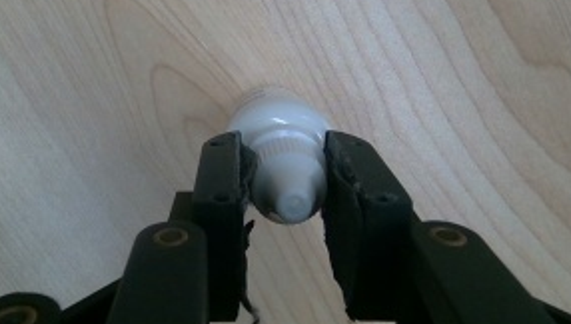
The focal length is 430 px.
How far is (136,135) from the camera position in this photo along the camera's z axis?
0.516 feet

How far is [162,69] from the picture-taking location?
0.501ft

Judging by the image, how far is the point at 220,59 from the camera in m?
0.154

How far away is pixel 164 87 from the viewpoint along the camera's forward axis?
0.154 metres

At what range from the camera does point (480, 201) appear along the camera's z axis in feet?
0.583

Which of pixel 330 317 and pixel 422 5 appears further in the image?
pixel 330 317

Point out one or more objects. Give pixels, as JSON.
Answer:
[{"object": "small white bottle", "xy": [282, 169]}]

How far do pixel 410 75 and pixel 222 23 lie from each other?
0.234ft

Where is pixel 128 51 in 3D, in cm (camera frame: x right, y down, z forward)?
(-5.6, -4.0, 15.0)

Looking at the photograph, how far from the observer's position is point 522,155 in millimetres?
175

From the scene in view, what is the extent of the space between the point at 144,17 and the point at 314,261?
4.45 inches

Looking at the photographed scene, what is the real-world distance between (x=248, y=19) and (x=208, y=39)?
1.6 cm

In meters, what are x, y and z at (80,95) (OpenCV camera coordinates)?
(-0.075, -0.024, 0.152)

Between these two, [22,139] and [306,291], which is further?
[306,291]

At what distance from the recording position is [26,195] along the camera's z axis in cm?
15.8

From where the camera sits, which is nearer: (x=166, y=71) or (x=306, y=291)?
(x=166, y=71)

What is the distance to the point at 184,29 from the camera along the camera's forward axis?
15.0 centimetres

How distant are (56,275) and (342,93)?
133 mm
